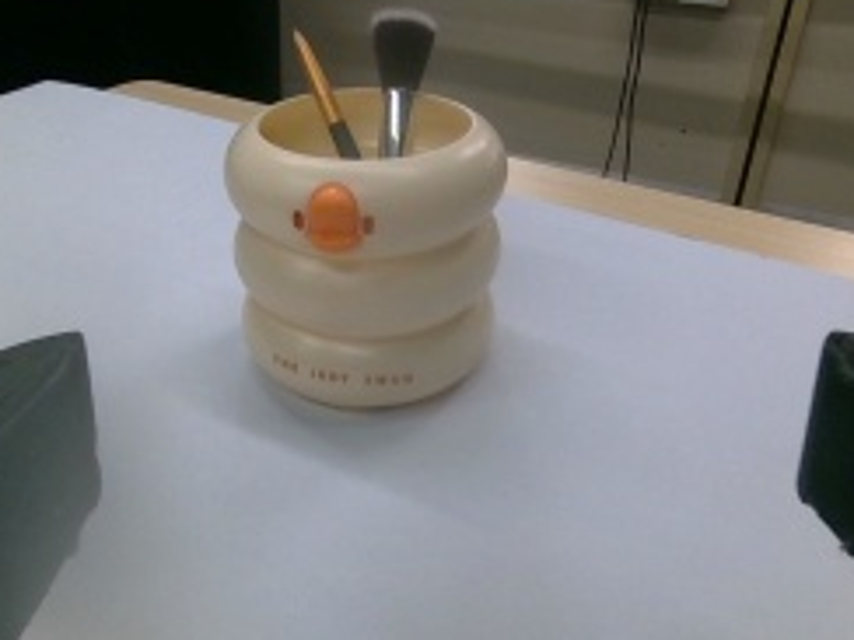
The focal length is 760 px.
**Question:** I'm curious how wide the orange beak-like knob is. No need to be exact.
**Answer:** 20 millimeters

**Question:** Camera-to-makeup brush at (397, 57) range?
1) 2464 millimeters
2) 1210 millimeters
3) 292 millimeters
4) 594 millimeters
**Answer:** 3) 292 millimeters

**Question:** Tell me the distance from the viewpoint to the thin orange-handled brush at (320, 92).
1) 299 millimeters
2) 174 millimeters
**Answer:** 1) 299 millimeters

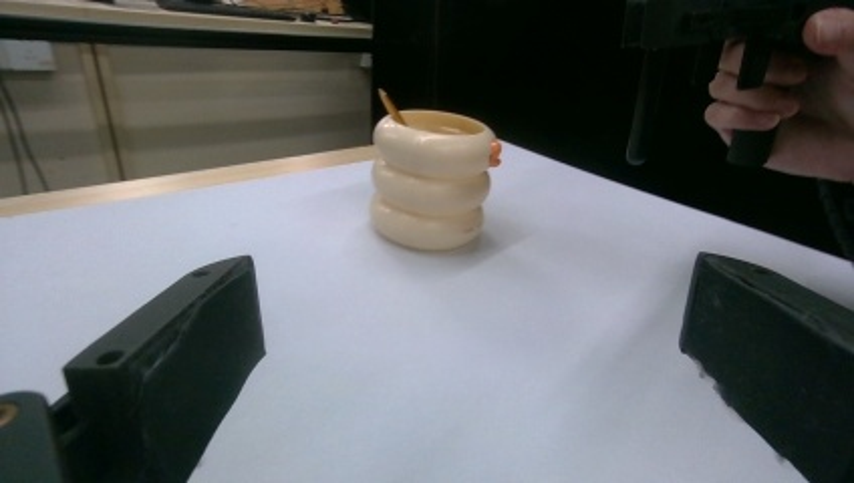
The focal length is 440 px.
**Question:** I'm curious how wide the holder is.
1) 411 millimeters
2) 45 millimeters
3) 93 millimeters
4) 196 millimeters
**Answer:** 3) 93 millimeters

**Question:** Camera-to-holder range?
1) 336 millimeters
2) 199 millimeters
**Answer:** 1) 336 millimeters

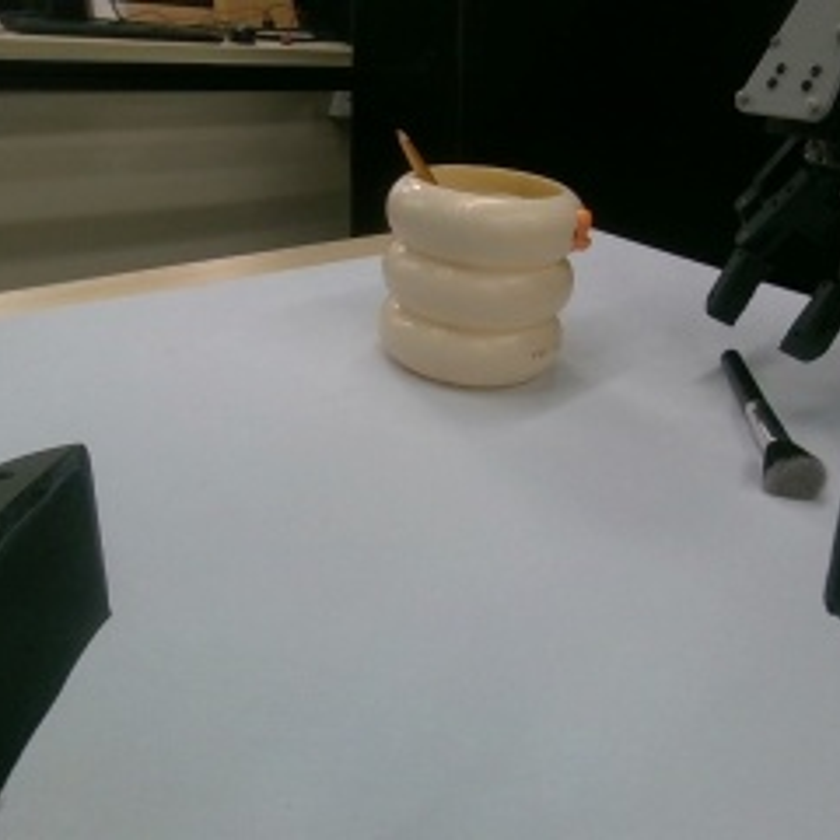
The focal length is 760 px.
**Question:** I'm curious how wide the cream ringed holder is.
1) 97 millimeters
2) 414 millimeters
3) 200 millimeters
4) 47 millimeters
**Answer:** 1) 97 millimeters

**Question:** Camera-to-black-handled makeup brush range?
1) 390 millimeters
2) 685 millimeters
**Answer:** 1) 390 millimeters

